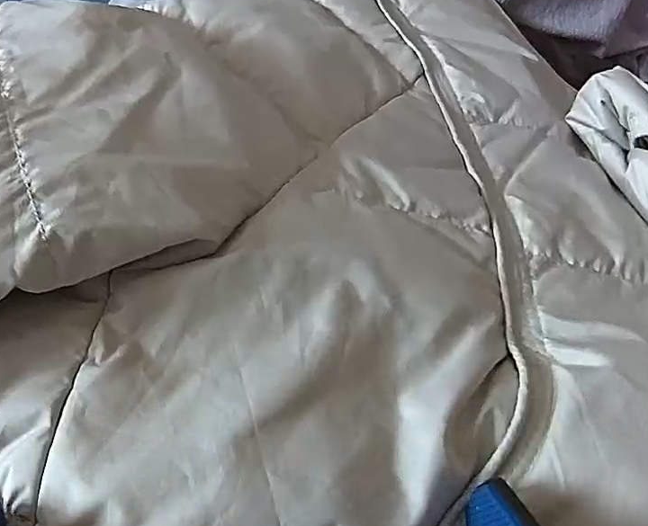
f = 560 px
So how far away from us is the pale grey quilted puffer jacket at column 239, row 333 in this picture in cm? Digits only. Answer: 12.6
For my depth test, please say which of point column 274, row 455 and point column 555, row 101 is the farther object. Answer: point column 555, row 101
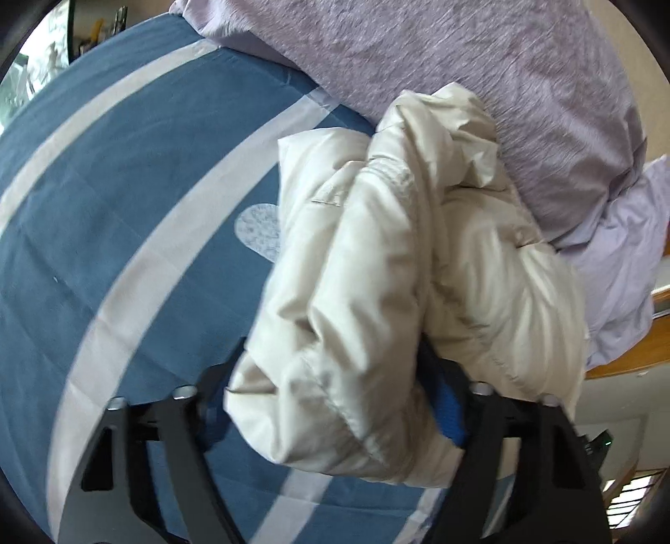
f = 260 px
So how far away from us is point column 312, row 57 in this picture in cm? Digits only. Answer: 18.0
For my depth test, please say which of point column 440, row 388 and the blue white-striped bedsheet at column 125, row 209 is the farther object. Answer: blue white-striped bedsheet at column 125, row 209
